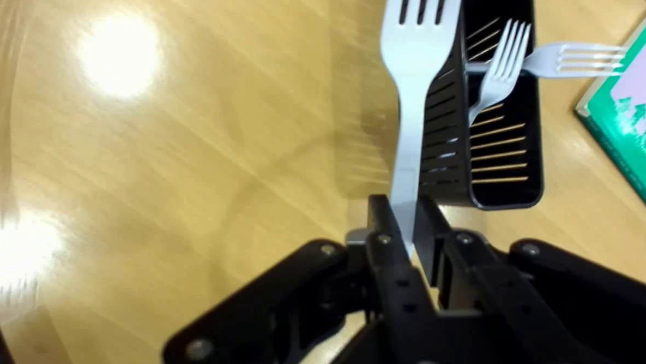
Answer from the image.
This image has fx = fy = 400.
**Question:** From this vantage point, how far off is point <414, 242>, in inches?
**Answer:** 6.6

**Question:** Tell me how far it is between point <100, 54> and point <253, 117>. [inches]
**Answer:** 4.9

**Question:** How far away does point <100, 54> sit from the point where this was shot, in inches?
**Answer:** 12.2

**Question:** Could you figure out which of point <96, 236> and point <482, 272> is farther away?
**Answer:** point <96, 236>

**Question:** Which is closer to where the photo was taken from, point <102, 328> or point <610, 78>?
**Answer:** point <102, 328>

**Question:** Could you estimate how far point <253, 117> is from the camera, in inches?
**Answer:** 13.6

